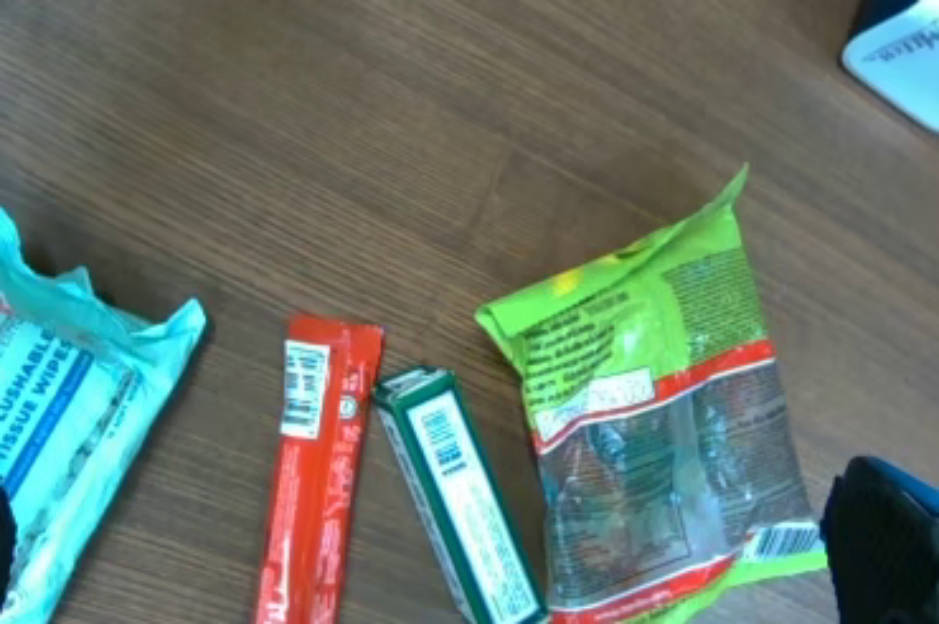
If the image were cropped to keep only x >= width / 2, would the green snack packet at column 633, row 341 be cut out?
Options: yes | no
no
Someone sees this photo reflected in a mirror. Which half, right or left, should they look at to find the bag at column 41, row 394?
Options: left | right
right
